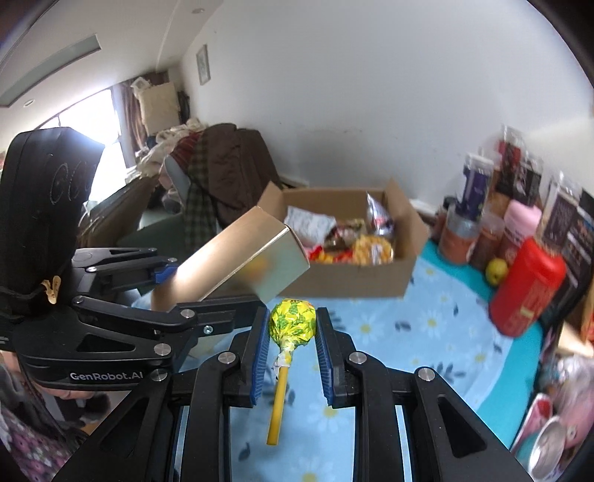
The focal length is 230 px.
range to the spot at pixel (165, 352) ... 2.8 inches.
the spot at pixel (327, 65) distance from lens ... 24.2 inches.
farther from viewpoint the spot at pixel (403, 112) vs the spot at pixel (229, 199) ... The spot at pixel (229, 199).
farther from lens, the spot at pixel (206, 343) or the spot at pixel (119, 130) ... The spot at pixel (119, 130).
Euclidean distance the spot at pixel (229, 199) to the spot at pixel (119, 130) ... 119.6 inches.
